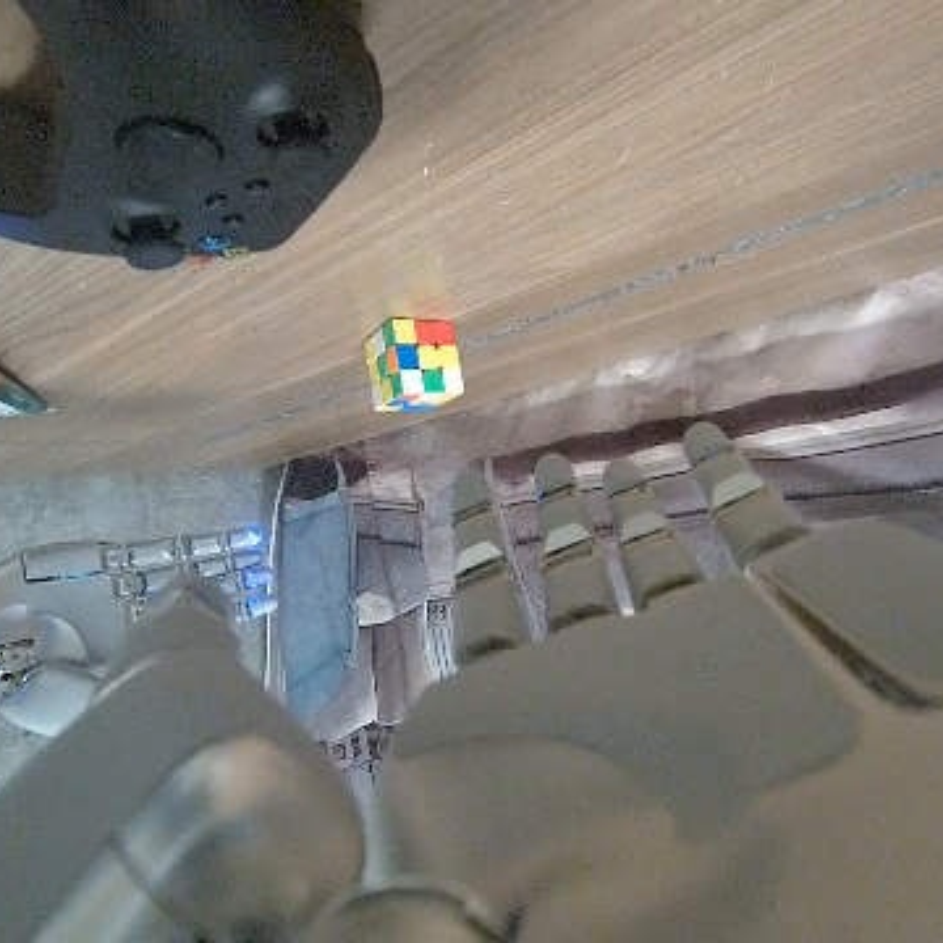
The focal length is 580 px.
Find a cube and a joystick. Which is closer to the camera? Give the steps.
Cube: pixel (412, 362), depth ≈ 44.9 cm
Joystick: pixel (192, 147), depth ≈ 15.2 cm
Compare the depths: 15.2 < 44.9
Closer to the camera: joystick
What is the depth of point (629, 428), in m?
0.73
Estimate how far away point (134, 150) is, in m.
0.15
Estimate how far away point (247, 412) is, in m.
0.66
